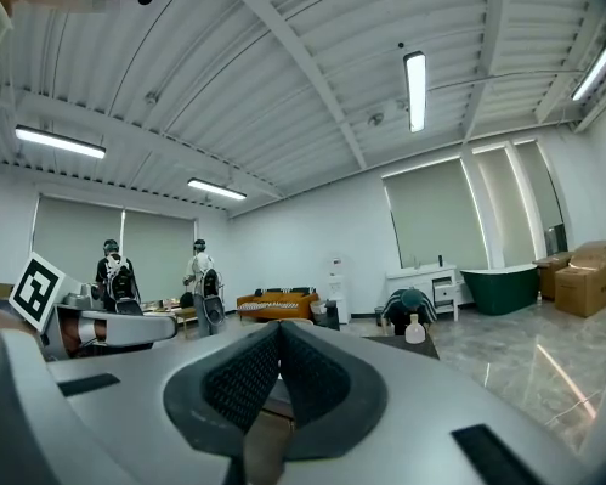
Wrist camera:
- Can you tell how far the point at (x=200, y=199) is from the camera in metres?
- roughly 3.97m
- In this picture, how far from the camera is the point at (x=322, y=151) in metres?
- roughly 2.85m
- Work out how far the point at (x=248, y=167) is from the point at (x=224, y=276). In metres, please.
- roughly 3.03m
